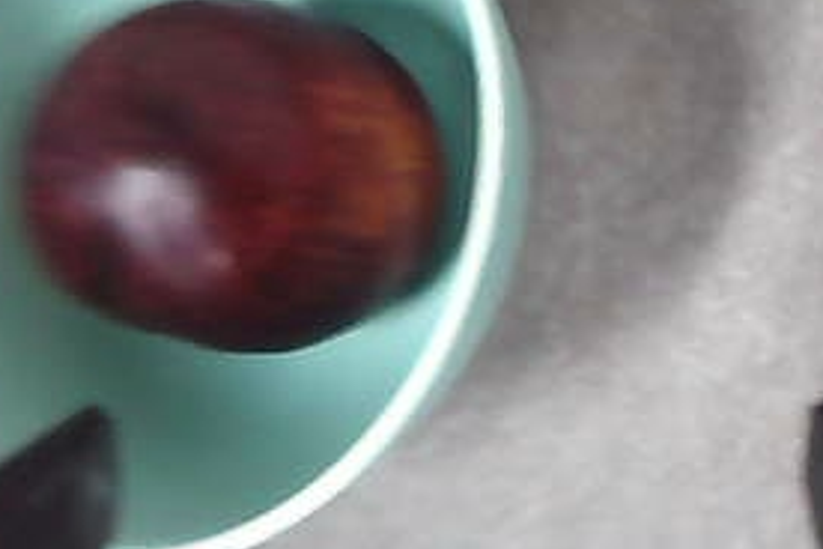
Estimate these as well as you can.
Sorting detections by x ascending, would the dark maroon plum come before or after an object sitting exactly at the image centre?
before

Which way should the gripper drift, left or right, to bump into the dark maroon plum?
left

